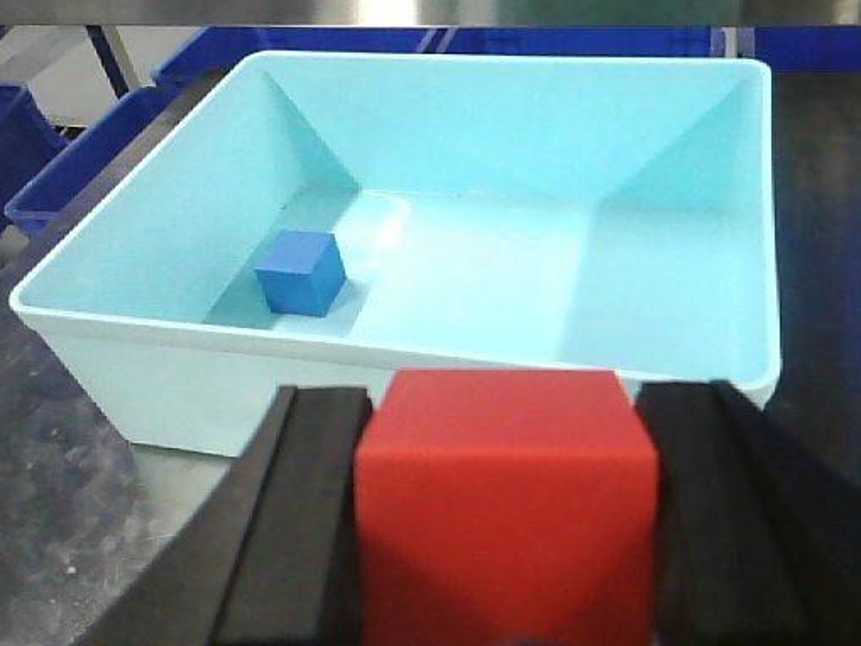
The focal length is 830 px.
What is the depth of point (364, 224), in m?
0.543
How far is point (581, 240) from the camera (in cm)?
50.9
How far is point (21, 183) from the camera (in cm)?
154.7
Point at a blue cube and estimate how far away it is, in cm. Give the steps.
Position in the image: (301, 274)
Edges: (256, 273), (345, 273)
Size in the image = 345 - 256 = 89 px
Actual size ≈ 5.3 cm
Depth = focal length * actual size / size in the image = 830 * 5.3 / 89 = 49.4 cm
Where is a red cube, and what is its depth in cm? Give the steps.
Position in the image: (506, 503)
Edges: (356, 507), (657, 507)
Size in the image = 657 - 356 = 301 px
Actual size ≈ 3.3 cm
Depth = focal length * actual size / size in the image = 830 * 3.3 / 301 = 9.1 cm
